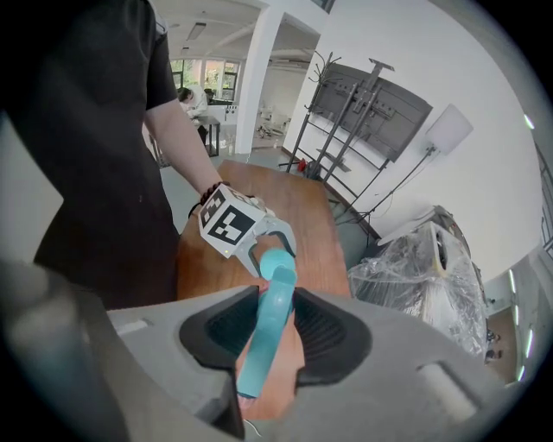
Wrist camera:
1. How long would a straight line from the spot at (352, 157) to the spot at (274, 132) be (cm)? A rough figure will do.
~298 centimeters
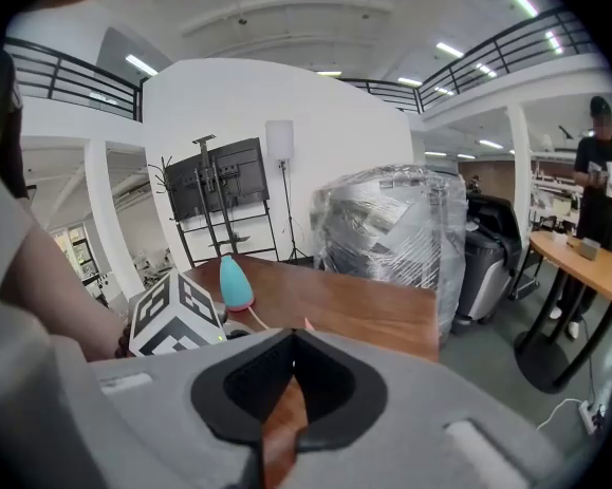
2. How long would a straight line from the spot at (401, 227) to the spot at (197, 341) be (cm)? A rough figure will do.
~59 centimeters
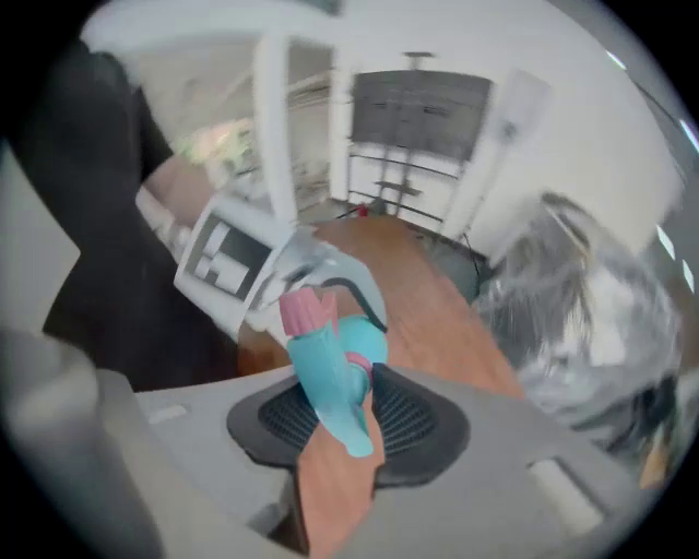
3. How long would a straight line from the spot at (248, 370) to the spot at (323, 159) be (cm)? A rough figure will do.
~442 centimeters
